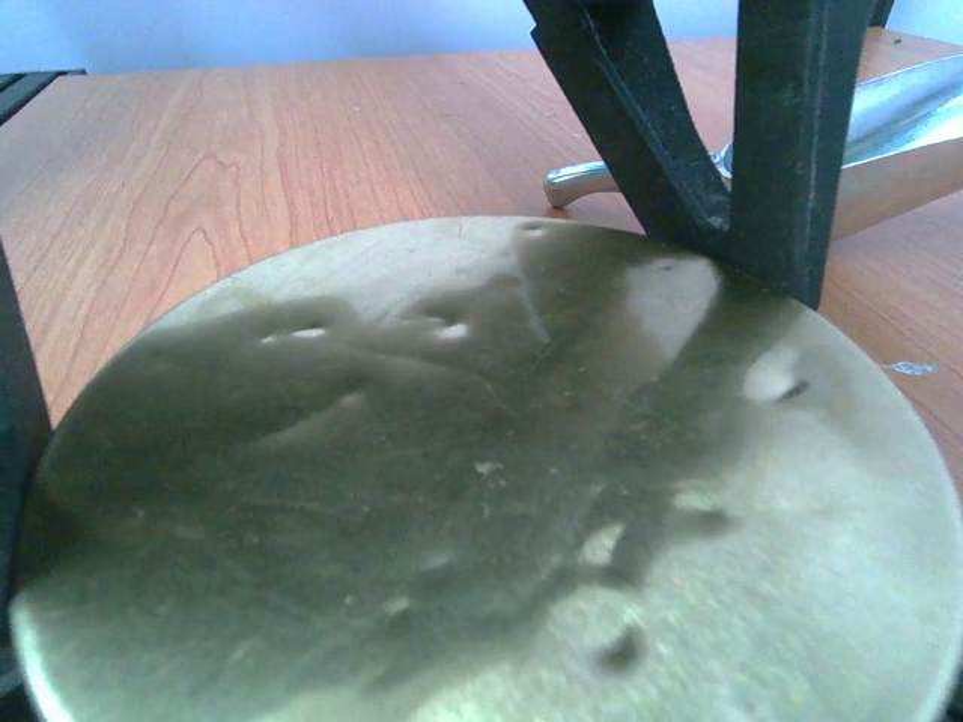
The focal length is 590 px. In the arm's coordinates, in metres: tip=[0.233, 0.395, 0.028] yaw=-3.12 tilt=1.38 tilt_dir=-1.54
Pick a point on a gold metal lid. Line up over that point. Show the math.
Gold metal lid: pixel (486, 470)
Going straight down, the gripper lands at: (488, 568)
Gap right in the image ~ 0.001 m
Gap up in the image ~ -0.022 m (measured parallel to the ground, though from here the point appears above the landing spot)
Image right, in the arm's axes = (cos(yaw), sin(yaw)) = (cos(-3.12), sin(-3.12)) = (-1.000, -0.022)
Image up, in the arm's axes = (-sin(yaw), cos(yaw)) = (0.022, -1.000)
Move = gap right * image right + gap up * image up = 0.001 * (-1.000, -0.022) + (-0.022) * (0.022, -1.000) = (-0.001, 0.022) m
Goal = tip + move = (0.233, 0.395) + (-0.001, 0.022) = (0.232, 0.417) m
Length of the move = sqrt((-0.001)**2 + 0.022**2) = 0.022 m
Lined up already (within 0.02 m)? 0.022 >= 0.02, so no
